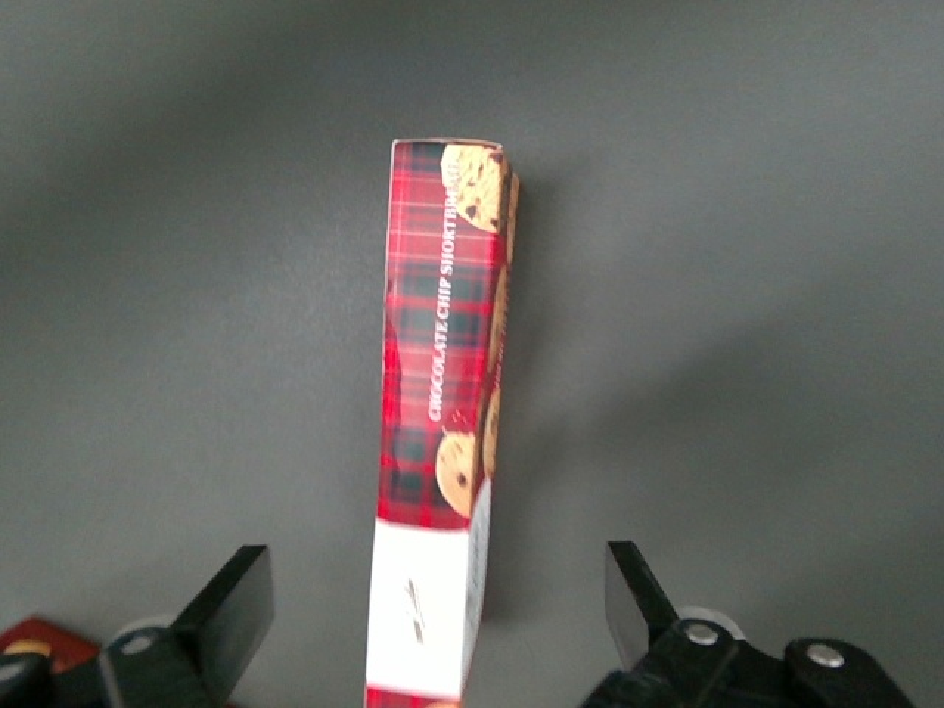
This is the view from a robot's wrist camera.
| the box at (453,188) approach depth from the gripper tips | 6.1 cm |
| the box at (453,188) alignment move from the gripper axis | 0.4 cm right, then 10.6 cm up |
